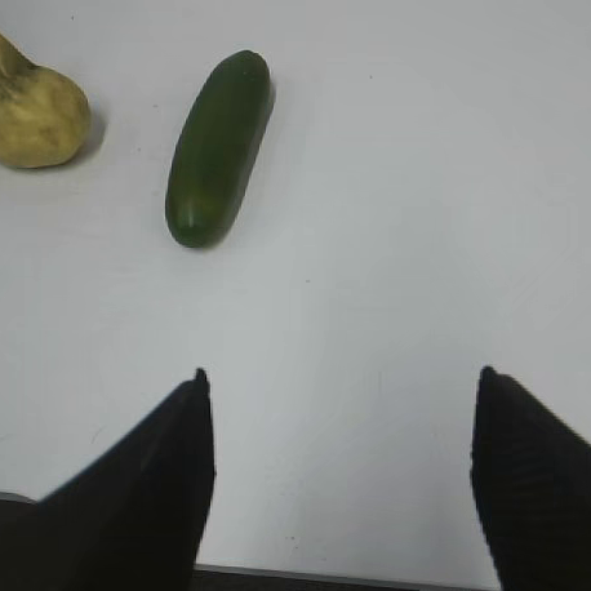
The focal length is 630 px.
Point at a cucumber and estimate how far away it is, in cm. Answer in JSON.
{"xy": [220, 141], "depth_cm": 40.8}
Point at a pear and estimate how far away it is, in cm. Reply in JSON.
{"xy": [30, 110], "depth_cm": 39.9}
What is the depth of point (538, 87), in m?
0.517
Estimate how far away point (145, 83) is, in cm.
48.9
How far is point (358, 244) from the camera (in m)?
0.424
